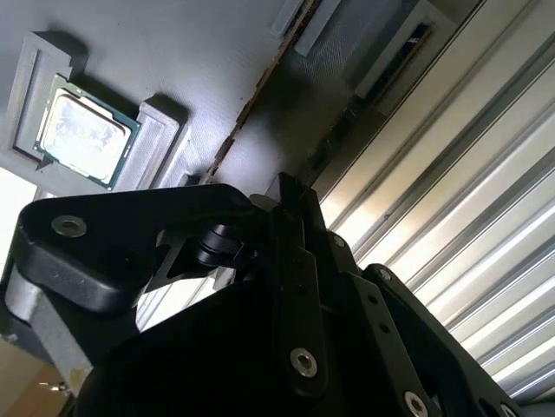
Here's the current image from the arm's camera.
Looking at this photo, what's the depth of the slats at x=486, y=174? 16.5 centimeters or so.
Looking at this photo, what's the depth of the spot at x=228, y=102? 14.6 centimeters or so.
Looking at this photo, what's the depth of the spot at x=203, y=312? 7.6 centimeters or so.
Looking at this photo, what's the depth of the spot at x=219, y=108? 14.7 centimeters or so.
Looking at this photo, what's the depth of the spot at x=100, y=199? 8.2 centimeters or so.
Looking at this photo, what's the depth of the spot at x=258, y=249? 11.1 centimeters or so.
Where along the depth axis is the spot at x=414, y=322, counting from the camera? That's 9.5 centimeters.
